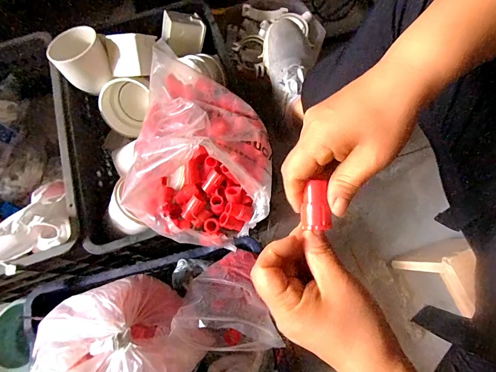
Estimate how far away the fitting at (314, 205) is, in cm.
24.2
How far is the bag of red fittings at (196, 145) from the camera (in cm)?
48.0
